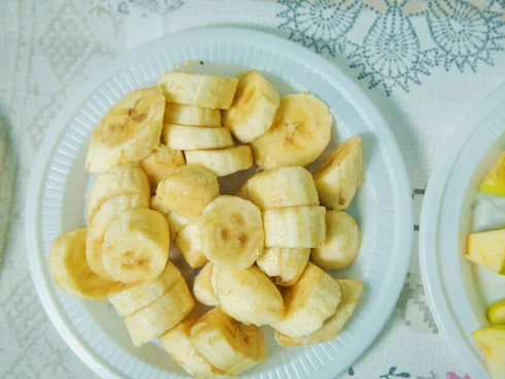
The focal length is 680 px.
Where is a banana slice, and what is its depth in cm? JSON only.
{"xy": [127, 130], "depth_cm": 35.9}
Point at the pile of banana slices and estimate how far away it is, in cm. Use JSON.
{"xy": [215, 226], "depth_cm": 34.5}
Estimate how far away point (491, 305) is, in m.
0.374
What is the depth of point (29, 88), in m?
0.411
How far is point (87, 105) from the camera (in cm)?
39.0
